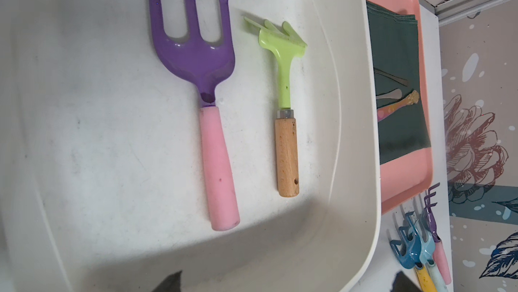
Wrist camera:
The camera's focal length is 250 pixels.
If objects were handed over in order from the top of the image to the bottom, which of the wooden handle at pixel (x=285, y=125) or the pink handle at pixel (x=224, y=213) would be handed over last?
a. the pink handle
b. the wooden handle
a.
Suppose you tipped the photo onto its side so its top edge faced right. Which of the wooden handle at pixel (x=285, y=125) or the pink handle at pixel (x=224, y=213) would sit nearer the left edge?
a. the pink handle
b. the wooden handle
a.
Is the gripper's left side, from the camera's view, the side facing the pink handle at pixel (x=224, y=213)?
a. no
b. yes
b.
